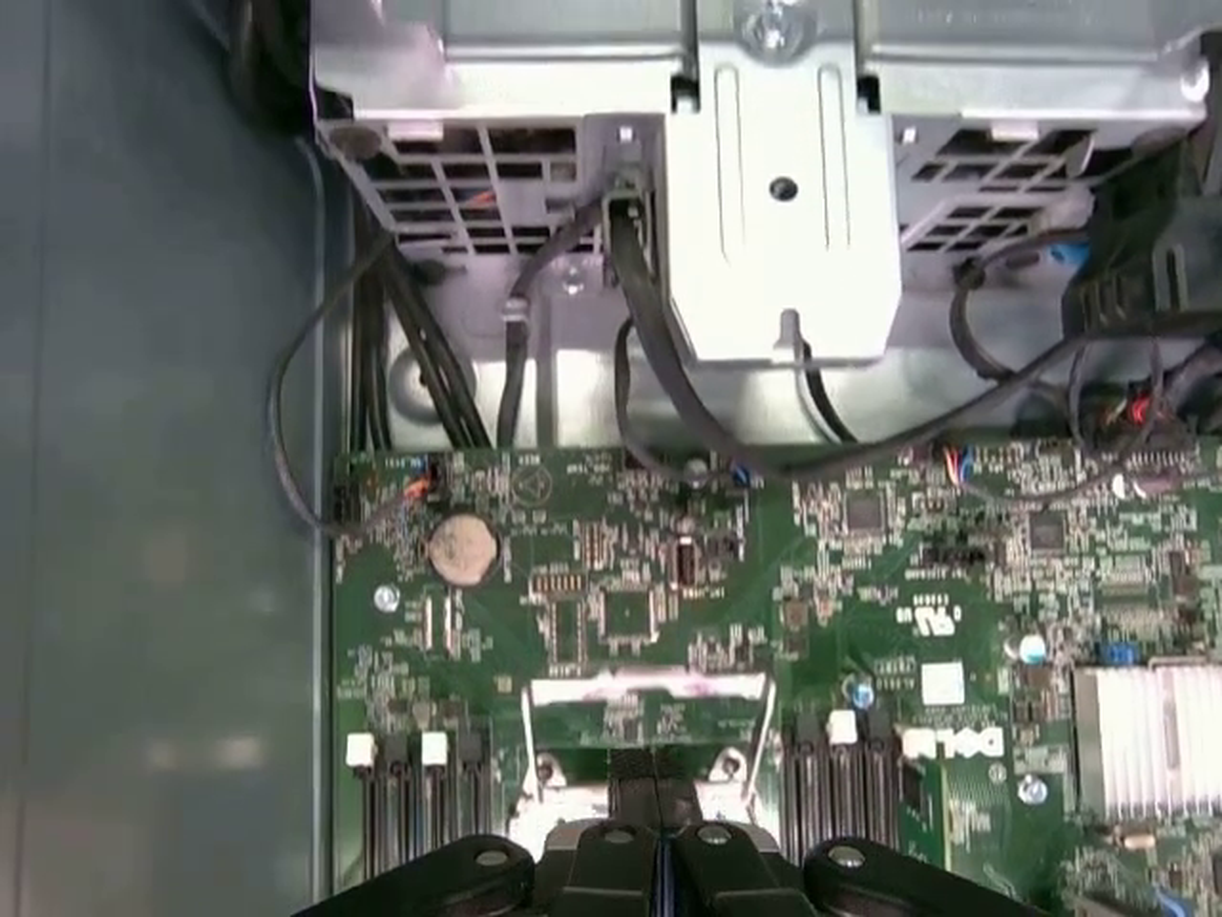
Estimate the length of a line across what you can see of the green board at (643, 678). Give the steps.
Real size ≈ 22.6 cm
Endpoints: (335, 678), (1072, 678)
Size in pixels = 1072 - 335 = 737 px
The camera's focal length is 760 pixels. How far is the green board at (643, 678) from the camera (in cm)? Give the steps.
Distance from the camera = focal length × real size / size in pixels = 760 × 22.6 / 737 = 23.3 cm
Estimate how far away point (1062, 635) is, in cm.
23.3
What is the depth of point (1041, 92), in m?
0.16
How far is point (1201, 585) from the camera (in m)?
0.24
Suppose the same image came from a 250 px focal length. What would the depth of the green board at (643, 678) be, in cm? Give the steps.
Distance from the camera = focal length × real size / size in pixels = 250 × 22.6 / 737 = 7.7 cm
